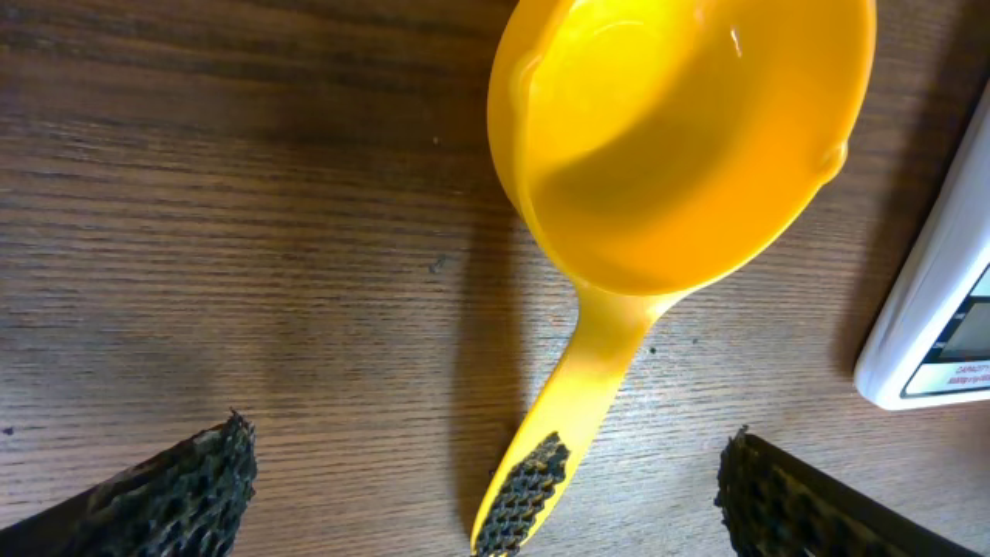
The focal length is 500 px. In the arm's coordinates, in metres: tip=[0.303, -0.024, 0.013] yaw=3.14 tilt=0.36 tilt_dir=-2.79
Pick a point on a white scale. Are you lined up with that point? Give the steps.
White scale: at (922, 365)
Where the gripper would land: (453, 385)
Gap right in the picture ≈ 0.148 m
Gap up in the picture ≈ -0.013 m (measured parallel to the ground, though from here the point appears above the landing spot)
Picture right, in the arm's axes = (cos(yaw), sin(yaw)) = (cos(3.14), sin(3.14)) = (-1.000, 0.002)
Picture up, in the arm's axes = (-sin(yaw), cos(yaw)) = (-0.002, -1.000)
Move = gap right · picture right + gap up · picture up = 0.148 · (-1.000, 0.002) + (-0.013) · (-0.002, -1.000) = (-0.148, 0.013) m
Goal = tip + move = (0.303, -0.024) + (-0.148, 0.013) = (0.155, -0.011) m
Distance to move = √((-0.148)² + 0.013²) = 0.149 m
Lined up (within 0.02 m)? 0.149 ≥ 0.02, so no
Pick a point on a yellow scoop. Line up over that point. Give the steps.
Yellow scoop: at (675, 102)
Where the gripper would land: (453, 385)
Gap right in the picture ≈ 0.047 m
Gap up in the picture ≈ 0.064 m
Picture right, in the arm's axes = (cos(yaw), sin(yaw)) = (cos(3.14), sin(3.14)) = (-1.000, 0.002)
Picture up, in the arm's axes = (-sin(yaw), cos(yaw)) = (-0.002, -1.000)
Move = gap right · picture right + gap up · picture up = 0.047 · (-1.000, 0.002) + 0.064 · (-0.002, -1.000) = (-0.047, -0.064) m
Goal = tip + move = (0.303, -0.024) + (-0.047, -0.064) = (0.256, -0.088) m
Distance to move = √((-0.047)² + (-0.064)²) = 0.079 m
Lined up before moving (within 0.02 m)? 0.079 ≥ 0.02, so no
